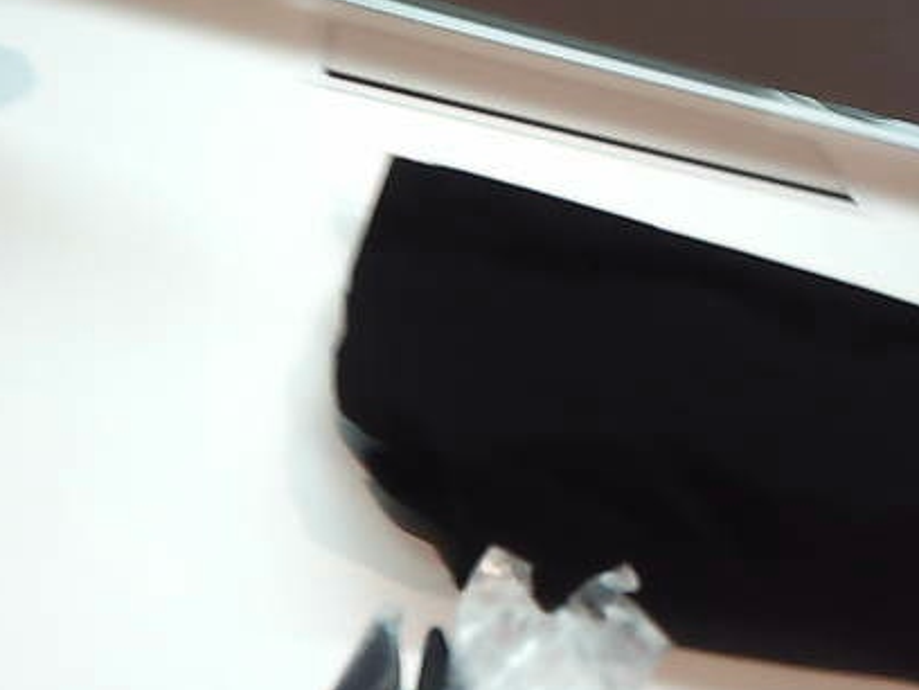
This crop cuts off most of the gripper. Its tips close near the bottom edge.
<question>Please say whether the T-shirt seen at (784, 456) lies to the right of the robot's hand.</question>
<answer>Yep</answer>
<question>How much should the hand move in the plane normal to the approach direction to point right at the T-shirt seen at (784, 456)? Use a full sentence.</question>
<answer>The gripper should go 0.121 meters to the right and 0.199 meters down.</answer>
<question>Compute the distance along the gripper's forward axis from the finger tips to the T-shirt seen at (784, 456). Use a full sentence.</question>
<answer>Ignoring sideways offset, the T-shirt seen at (784, 456) is ahead of the fingertips along the gripper's axis by 0.268 meters.</answer>
